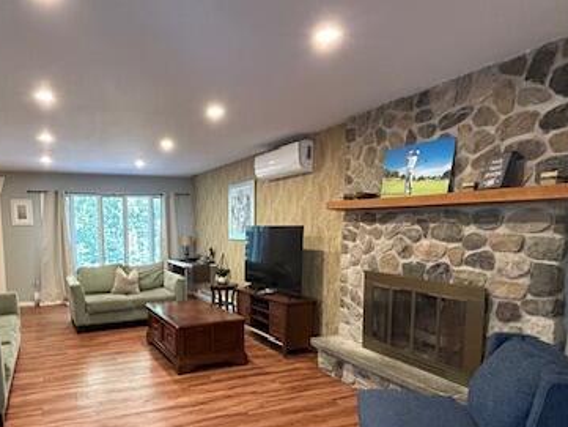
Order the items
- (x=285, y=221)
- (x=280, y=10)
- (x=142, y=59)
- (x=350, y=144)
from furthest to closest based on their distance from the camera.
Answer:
(x=285, y=221)
(x=350, y=144)
(x=142, y=59)
(x=280, y=10)

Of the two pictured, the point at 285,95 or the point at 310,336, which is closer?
the point at 285,95

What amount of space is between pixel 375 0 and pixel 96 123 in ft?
9.01

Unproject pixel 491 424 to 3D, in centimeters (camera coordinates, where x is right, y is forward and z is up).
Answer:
(89, 190, -95)

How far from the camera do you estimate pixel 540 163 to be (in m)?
2.77

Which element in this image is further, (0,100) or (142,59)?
(0,100)

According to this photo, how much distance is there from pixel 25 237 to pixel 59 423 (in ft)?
16.3

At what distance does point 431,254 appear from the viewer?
10.9ft

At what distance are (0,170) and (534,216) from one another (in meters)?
6.98

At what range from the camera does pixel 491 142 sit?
3.02 meters

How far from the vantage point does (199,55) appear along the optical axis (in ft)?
8.11

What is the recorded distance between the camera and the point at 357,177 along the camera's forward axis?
4.06 metres

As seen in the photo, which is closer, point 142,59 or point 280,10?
point 280,10

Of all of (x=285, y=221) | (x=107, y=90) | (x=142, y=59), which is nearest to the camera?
(x=142, y=59)

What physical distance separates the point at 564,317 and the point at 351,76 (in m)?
1.94

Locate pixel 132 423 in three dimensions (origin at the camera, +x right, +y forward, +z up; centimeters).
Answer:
(-106, 254, -147)

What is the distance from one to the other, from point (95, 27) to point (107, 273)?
13.6 feet

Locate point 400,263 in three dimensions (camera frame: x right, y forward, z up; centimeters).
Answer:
(89, 353, -44)

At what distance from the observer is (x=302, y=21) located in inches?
85.4

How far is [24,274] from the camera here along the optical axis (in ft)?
20.7

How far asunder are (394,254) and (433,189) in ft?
2.01

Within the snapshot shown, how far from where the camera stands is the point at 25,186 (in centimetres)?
637

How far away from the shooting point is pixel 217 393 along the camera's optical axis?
316cm
